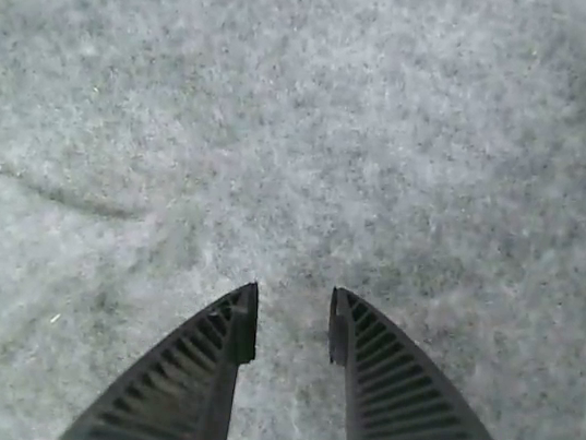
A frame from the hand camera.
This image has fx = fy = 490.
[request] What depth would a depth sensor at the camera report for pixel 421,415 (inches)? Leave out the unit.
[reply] 3.4
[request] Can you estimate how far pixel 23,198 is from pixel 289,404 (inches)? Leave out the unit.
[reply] 4.0
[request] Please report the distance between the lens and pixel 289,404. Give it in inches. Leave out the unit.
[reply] 5.4
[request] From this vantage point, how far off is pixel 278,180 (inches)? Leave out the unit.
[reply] 5.9
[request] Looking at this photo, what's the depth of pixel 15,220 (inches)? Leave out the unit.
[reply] 6.1
